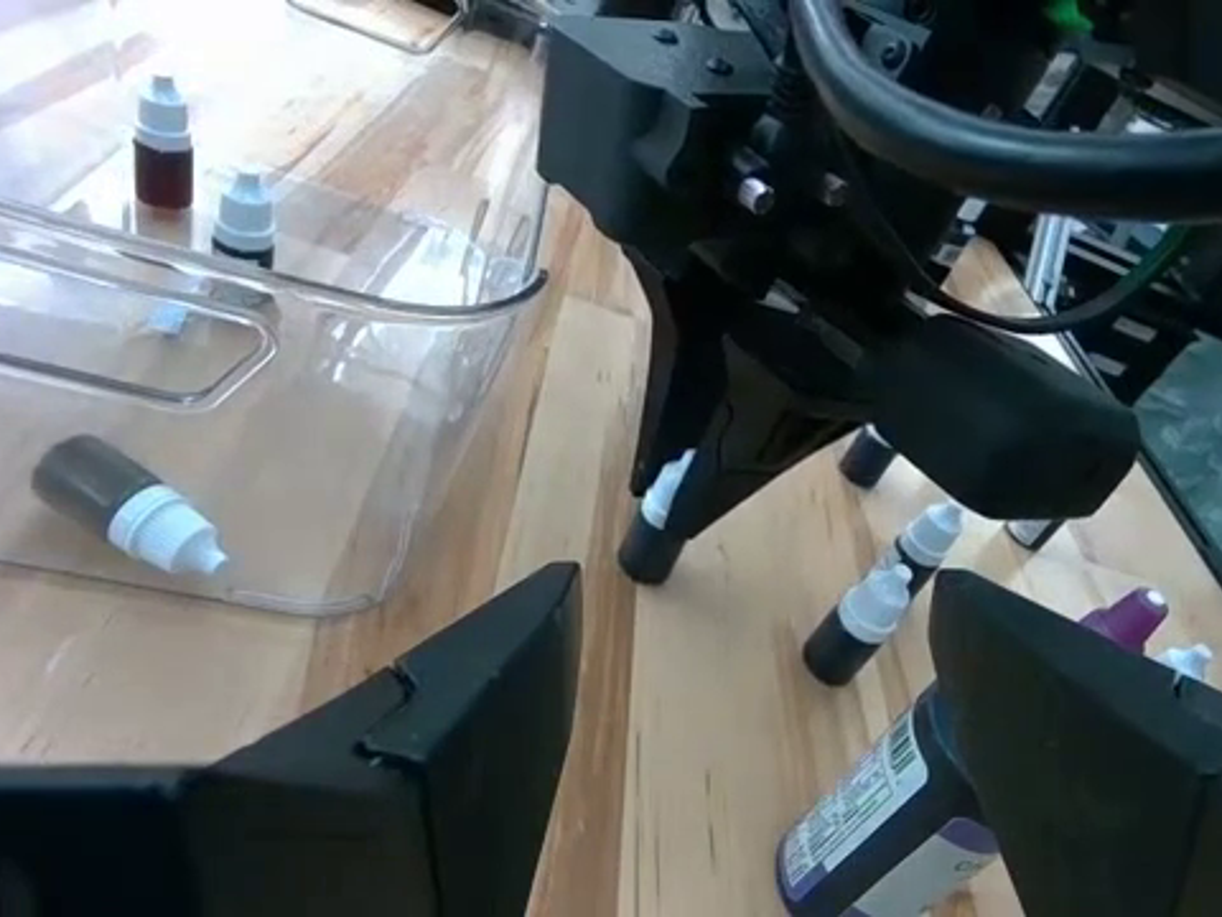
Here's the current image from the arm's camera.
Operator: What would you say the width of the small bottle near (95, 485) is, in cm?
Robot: Best guess: 1.9 centimeters.
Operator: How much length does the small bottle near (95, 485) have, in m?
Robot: Best guess, 0.049 meters.
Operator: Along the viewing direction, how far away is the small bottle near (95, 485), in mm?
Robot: The small bottle near (95, 485) sits about 194 millimeters away.
